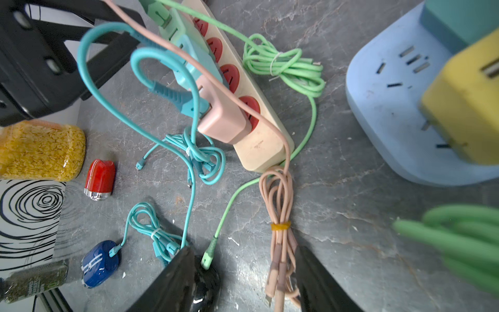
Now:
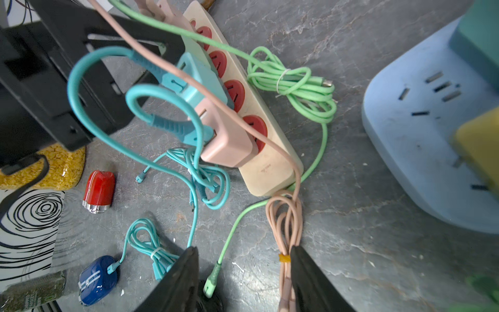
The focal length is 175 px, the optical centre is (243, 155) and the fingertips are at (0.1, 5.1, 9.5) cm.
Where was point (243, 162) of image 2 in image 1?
[237, 138]
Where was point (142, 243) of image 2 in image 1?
[142, 225]
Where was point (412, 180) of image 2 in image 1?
[387, 145]
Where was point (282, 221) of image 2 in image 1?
[273, 194]
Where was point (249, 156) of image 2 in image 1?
[243, 133]
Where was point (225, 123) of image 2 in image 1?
[220, 98]
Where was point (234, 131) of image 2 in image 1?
[228, 106]
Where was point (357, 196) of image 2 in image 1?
[342, 168]
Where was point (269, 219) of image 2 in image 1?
[263, 194]
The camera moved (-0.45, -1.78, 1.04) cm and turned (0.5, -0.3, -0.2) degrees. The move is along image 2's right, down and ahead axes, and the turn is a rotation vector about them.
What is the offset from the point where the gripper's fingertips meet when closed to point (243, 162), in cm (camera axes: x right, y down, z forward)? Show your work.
In image 1: (237, 138)
Lens distortion: small
Without the rotation = (237, 138) rotated by (-0.5, 0.3, 0.2) degrees = (238, 140)
Disparity in y = 140 - 162 = -22 px
Pixels from centre = 140 - 155 = -15 px
Depth = (focal length * move down - pixels from centre * move ahead) / disparity = (175 * (-1.78) - (-15) * 1.04) / (-22) = (-311.5 - (-15.6)) / (-22) = -295.9 / (-22) = 13.4 cm
Right of the camera = (x - centre x) * depth / focal length = (243 - 243) * 13.4 / 175 = 0.0 cm
Down from the camera = (y - centre y) * depth / focal length = (162 - 155) * 13.4 / 175 = 0.5 cm
From the fingertips = (right, down, depth) - fingertips = (0.0, 0.5, 13.4) - (0.1, 5.1, 9.5) = (-0.1, -4.6, 3.9) cm
Would closing now pinch that exact spot? no
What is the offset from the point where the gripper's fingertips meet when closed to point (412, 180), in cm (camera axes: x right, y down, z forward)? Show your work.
In image 1: (387, 145)
Lens distortion: small
Without the rotation = (387, 145) rotated by (-0.5, 0.3, 0.2) degrees = (389, 147)
Disparity in y = 147 - 180 = -33 px
Pixels from centre = 147 - 155 = -8 px
Depth = (focal length * move down - pixels from centre * move ahead) / disparity = (175 * (-1.78) - (-8) * 1.04) / (-33) = (-311.5 - (-8.32)) / (-33) = -303.18 / (-33) = 9.2 cm
Right of the camera = (x - centre x) * depth / focal length = (412 - 243) * 9.2 / 175 = 8.9 cm
Down from the camera = (y - centre y) * depth / focal length = (180 - 155) * 9.2 / 175 = 1.3 cm
From the fingertips = (right, down, depth) - fingertips = (8.9, 1.3, 9.2) - (0.1, 5.1, 9.5) = (8.8, -3.8, -0.3) cm
Would closing now pinch that exact spot? no
